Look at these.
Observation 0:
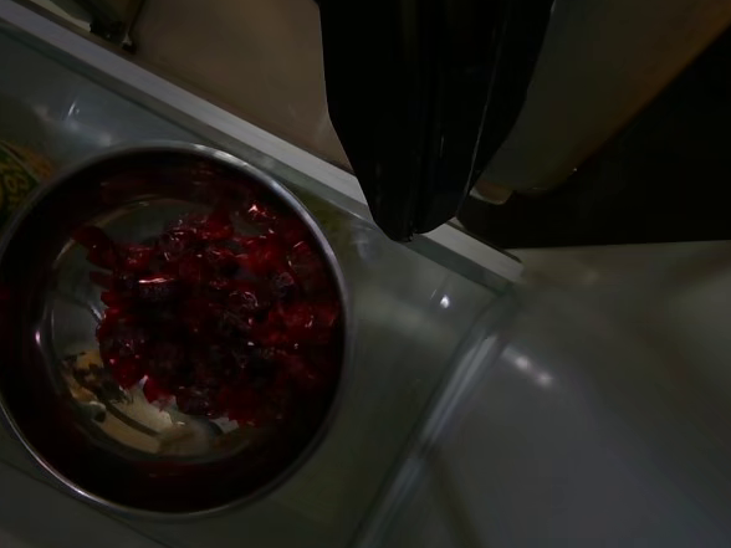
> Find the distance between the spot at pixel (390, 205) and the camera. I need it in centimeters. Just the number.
9.7
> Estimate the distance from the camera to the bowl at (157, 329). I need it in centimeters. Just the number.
27.1
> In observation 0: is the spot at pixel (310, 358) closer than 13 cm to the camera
No
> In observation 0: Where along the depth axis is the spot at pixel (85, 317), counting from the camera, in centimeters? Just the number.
27.5
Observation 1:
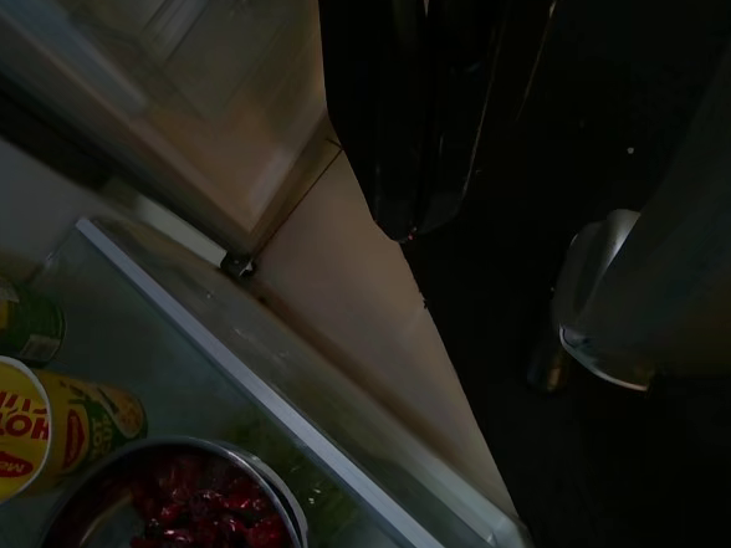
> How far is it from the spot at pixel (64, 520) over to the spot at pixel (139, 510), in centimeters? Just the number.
4.2
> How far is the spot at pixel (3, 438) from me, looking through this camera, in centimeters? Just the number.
24.5
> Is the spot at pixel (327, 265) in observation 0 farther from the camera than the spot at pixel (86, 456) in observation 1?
No
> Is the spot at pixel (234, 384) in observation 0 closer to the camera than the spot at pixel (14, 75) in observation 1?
Yes
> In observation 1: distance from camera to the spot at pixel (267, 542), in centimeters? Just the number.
28.3
